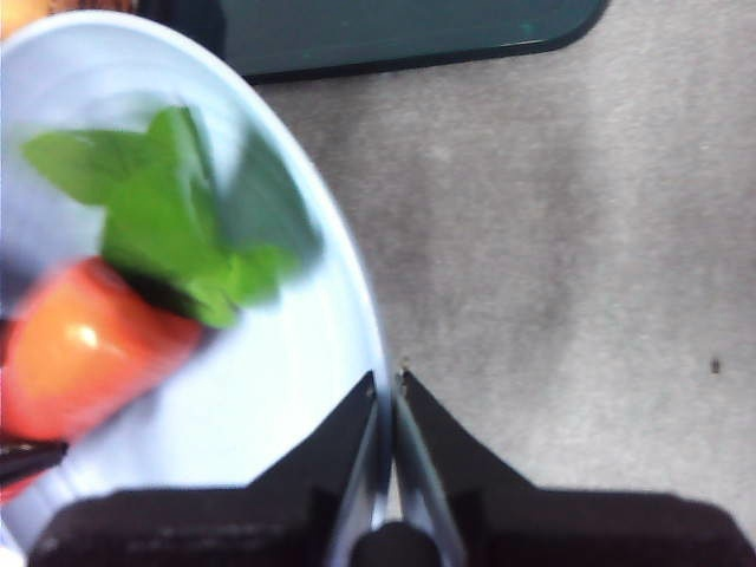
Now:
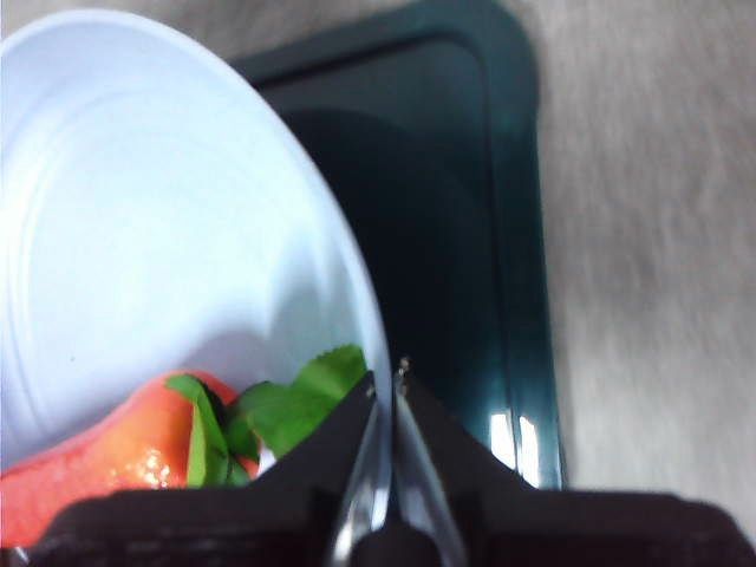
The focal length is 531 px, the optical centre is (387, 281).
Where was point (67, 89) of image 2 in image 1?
out of view
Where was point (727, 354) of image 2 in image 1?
out of view
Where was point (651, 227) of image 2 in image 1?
out of view
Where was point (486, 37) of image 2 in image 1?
out of view
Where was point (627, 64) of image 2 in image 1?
out of view
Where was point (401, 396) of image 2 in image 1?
on the gripper
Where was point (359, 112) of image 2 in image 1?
out of view
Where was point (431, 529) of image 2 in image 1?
on the gripper
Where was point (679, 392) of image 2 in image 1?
out of view
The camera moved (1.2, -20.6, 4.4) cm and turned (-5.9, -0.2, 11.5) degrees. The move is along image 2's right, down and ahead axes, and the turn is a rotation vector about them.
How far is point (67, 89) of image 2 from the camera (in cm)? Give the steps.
Same point in image 1: out of view, so can't triangulate
Estimated depth ≈ 16.3 cm
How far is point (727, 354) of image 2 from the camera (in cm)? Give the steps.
Same point in image 1: out of view, so can't triangulate
Estimated depth ≈ 13.7 cm
